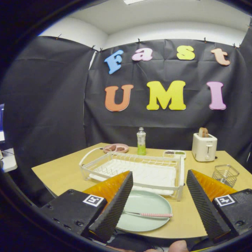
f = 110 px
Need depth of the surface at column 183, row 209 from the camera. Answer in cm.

19.5 cm

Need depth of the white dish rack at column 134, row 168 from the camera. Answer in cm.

53.1 cm

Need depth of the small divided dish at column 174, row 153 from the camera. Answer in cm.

71.2 cm

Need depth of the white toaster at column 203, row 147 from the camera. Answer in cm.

50.9 cm

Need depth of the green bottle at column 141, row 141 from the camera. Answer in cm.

75.0 cm

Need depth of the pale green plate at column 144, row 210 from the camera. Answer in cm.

21.8 cm

